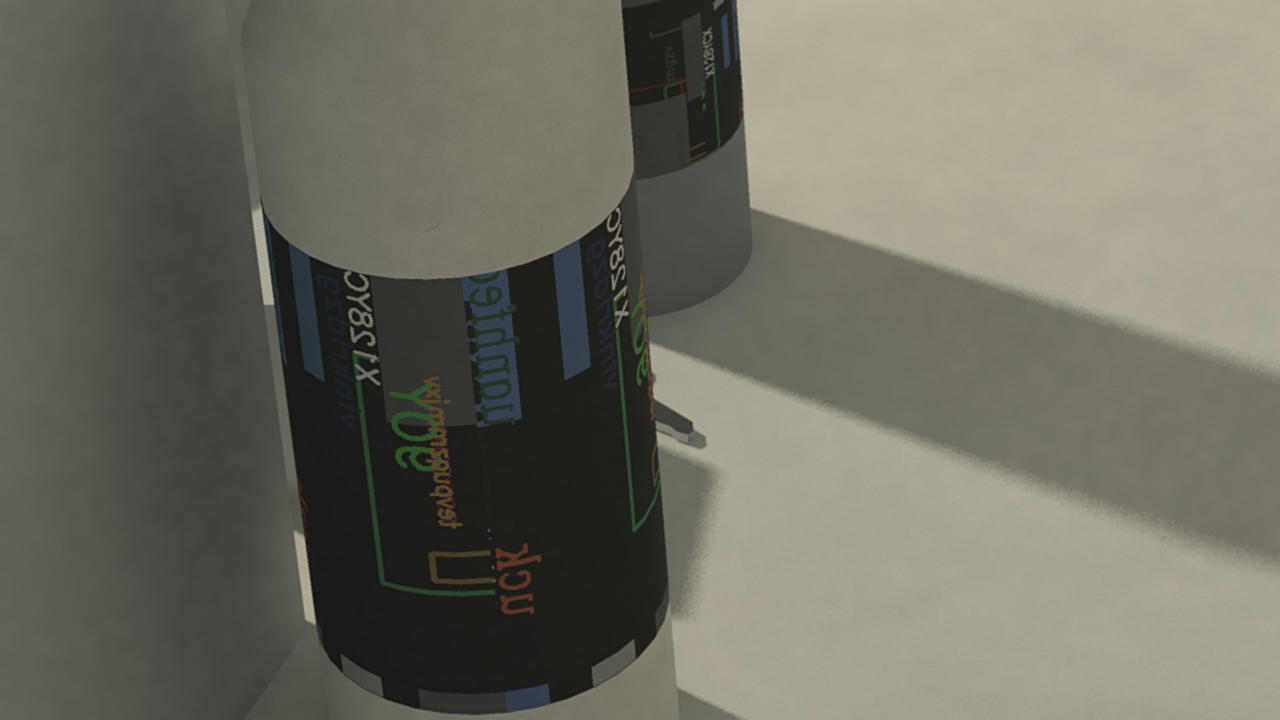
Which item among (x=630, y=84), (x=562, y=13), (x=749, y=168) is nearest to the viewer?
(x=562, y=13)

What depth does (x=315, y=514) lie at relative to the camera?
43.64 inches

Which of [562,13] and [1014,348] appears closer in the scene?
[562,13]

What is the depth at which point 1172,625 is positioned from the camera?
1.188m

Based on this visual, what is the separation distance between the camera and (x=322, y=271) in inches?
41.76

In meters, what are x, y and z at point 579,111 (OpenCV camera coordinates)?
(-0.012, -0.049, 1.045)

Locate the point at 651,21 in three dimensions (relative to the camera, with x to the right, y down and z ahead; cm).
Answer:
(0.3, -7.9, 125.4)

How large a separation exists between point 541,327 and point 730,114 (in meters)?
0.232

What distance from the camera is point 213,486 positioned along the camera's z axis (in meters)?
1.147

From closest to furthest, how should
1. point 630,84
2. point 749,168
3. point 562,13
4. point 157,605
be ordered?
point 562,13
point 157,605
point 630,84
point 749,168

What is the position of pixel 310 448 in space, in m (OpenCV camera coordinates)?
(-0.068, 0.018, 1.097)

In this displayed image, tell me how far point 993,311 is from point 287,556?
201 millimetres

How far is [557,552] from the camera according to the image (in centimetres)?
109.5

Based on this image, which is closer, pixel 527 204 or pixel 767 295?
pixel 527 204

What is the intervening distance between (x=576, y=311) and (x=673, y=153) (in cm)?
21.3

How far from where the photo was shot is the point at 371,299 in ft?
3.470

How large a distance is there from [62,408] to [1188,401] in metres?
0.307

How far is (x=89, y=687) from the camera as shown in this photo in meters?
1.105

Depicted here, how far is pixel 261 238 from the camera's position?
1.238m

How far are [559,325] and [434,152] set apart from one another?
0.052 metres

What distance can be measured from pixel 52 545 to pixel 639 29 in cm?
24.1

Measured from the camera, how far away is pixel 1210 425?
1248 millimetres
